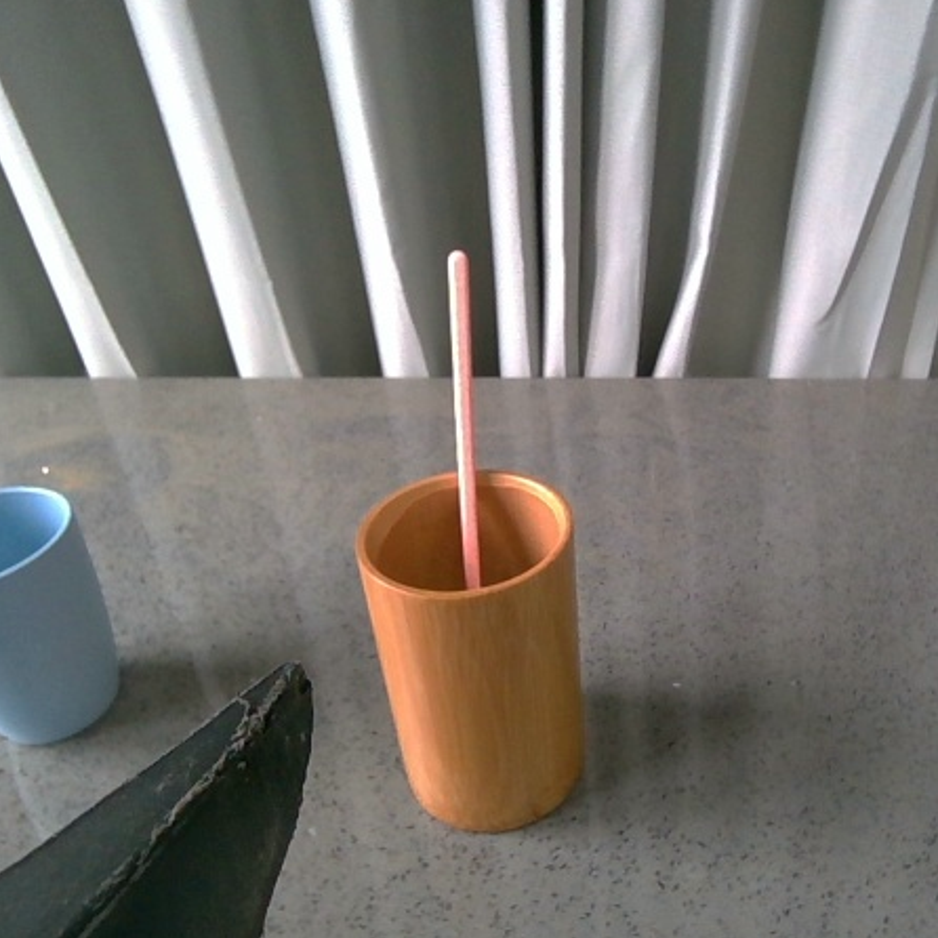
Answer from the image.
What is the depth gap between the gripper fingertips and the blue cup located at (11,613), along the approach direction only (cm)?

19.6 cm

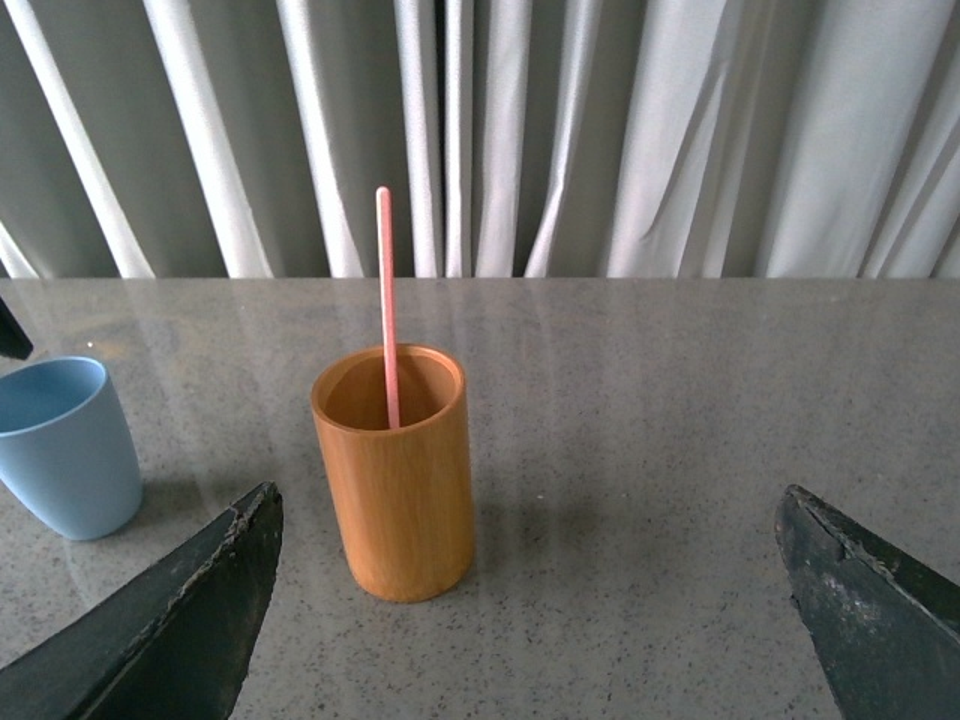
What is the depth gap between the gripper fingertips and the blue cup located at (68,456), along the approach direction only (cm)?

19.6 cm

